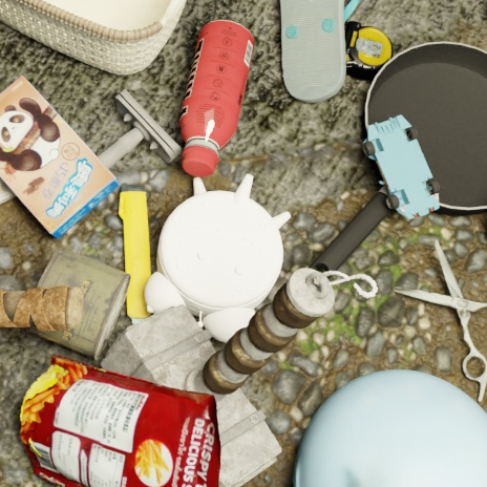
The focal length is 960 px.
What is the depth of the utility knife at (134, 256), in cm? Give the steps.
Opposite edges: (131, 190), (141, 319)
Real size across the line of sight ≈ 13.4 cm
Apparent size = √((141 - 131)² + (319 - 190)²) = 129 px
Distance from the camera = focal length × real size / apparent size = 960 × 13.4 / 129 = 99.7 cm
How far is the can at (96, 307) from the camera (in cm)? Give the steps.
Opposite edges: (96, 259), (60, 344)
Real size across the line of sight ≈ 9.0 cm
Apparent size = √((96 - 60)² + (344 - 259)²) = 92 px
Distance from the camera = focal length × real size / apparent size = 960 × 9.0 / 92 = 93.9 cm
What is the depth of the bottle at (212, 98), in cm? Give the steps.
Opposite edges: (231, 20), (195, 177)
Real size across the line of sight ≈ 17.1 cm
Apparent size = √((231 - 195)² + (177 - 20)²) = 161 px
Distance from the camera = focal length × real size / apparent size = 960 × 17.1 / 161 = 102.0 cm
